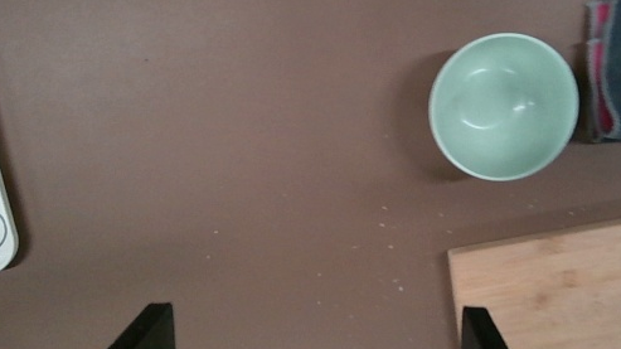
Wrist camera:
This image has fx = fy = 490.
Prompt: The wooden cutting board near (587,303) is to the right of the end effector, true? Reply YES or NO.
Response: YES

Prompt: Forward distance along the gripper's pointing direction, fingertips to the wooden cutting board, in millimeters? Number only.
Response: 285

